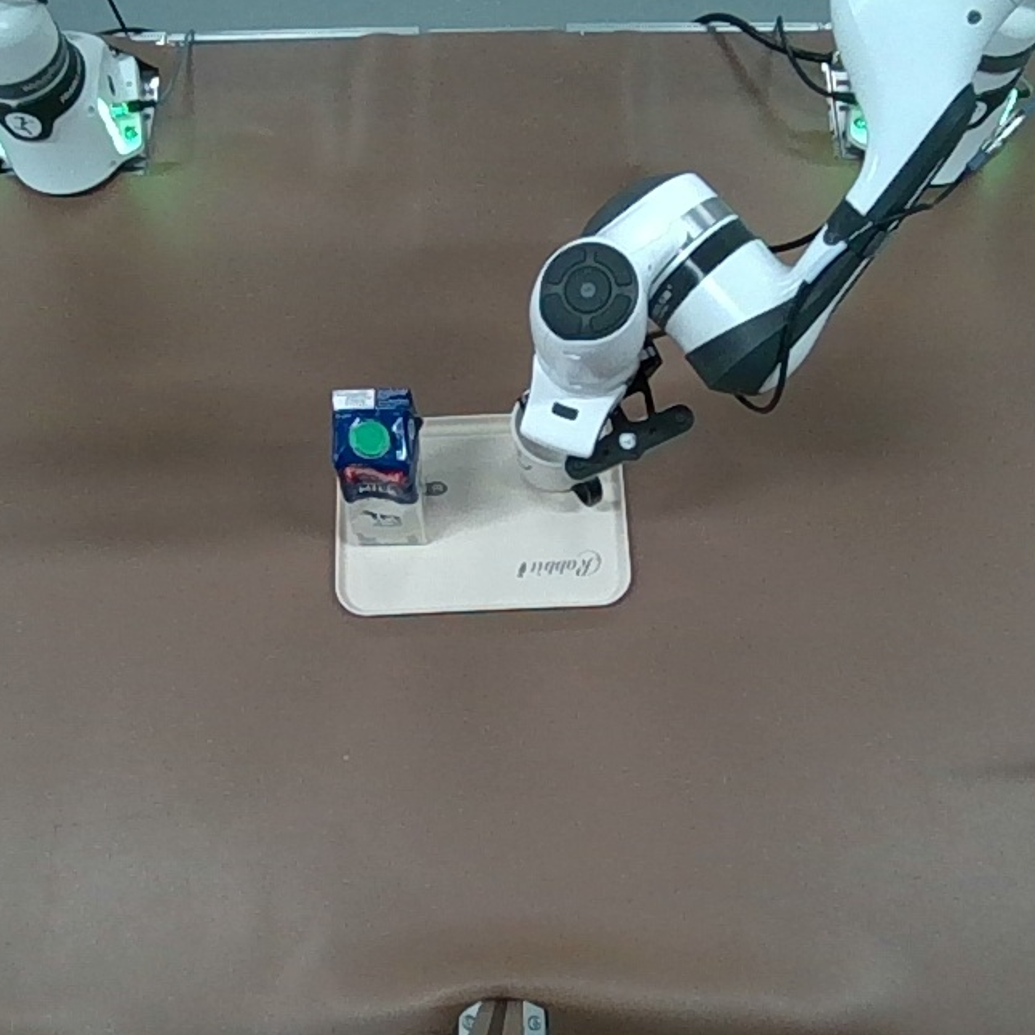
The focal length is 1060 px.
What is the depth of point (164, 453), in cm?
116.5
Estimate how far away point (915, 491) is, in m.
1.126
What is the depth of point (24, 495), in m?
1.153
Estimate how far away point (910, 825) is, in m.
1.006
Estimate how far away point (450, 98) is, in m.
1.315
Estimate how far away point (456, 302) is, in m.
1.220
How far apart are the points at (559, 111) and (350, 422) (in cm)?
59.7
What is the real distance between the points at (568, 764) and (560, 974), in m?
0.189
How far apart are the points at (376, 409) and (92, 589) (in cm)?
40.1
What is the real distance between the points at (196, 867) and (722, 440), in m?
0.692
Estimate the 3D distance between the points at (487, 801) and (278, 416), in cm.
47.6
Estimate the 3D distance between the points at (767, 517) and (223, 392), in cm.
61.4
